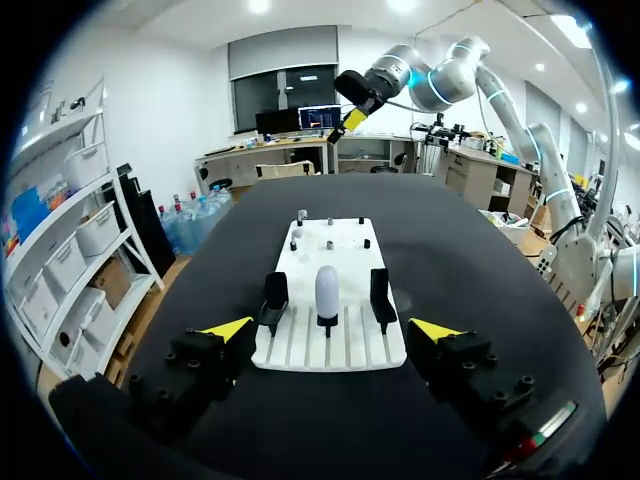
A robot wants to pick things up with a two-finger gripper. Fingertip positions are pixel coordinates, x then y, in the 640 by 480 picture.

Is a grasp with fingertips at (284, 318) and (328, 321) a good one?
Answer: No

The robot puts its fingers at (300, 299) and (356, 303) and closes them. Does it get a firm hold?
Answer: Yes

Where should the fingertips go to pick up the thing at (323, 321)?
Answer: [[306, 304], [349, 303]]

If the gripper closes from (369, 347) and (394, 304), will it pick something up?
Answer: No

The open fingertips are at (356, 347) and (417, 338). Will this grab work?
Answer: No

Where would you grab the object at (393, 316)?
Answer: [[353, 307], [407, 306]]

